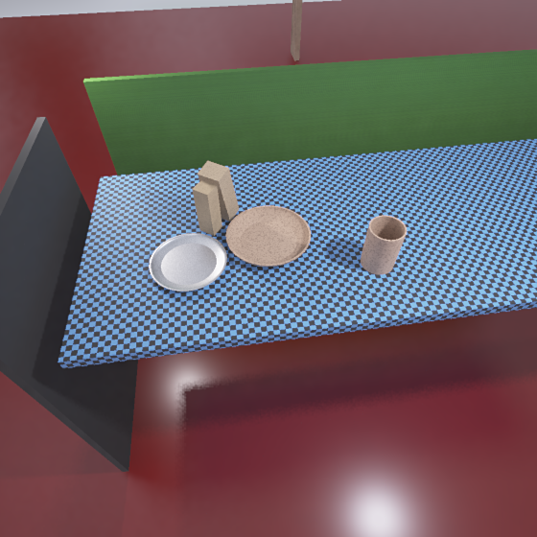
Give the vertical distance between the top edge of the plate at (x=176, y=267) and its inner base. 1.0 cm
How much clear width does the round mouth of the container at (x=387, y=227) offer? 7.0 cm
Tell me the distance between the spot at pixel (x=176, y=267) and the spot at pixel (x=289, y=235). 27.5 cm
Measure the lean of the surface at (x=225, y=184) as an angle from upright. 0°
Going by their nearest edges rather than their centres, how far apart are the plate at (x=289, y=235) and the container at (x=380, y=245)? 11.9 cm
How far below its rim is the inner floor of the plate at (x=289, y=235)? 2.3 cm
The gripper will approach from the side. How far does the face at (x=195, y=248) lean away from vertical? 90°
